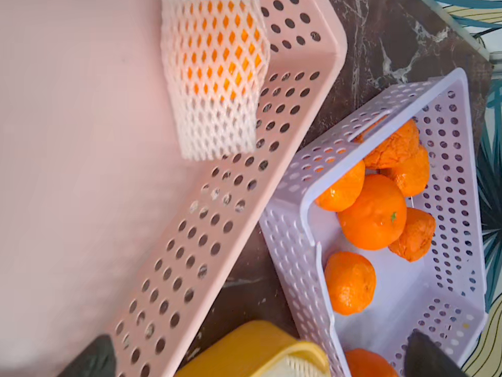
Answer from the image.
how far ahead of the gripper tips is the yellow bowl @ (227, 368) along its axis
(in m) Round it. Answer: The yellow bowl @ (227, 368) is 0.10 m ahead.
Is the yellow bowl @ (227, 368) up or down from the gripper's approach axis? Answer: The gripper should go down.
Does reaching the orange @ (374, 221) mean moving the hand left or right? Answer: My answer: right.
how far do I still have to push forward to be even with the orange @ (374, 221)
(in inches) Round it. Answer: It's 8 in.
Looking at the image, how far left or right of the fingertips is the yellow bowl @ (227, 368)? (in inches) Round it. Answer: I'd say 1 in to the left.
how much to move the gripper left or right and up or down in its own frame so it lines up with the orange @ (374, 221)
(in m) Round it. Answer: Move the gripper 0.11 m to the right and 0.12 m down.
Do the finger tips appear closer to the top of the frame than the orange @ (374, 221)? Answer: No.
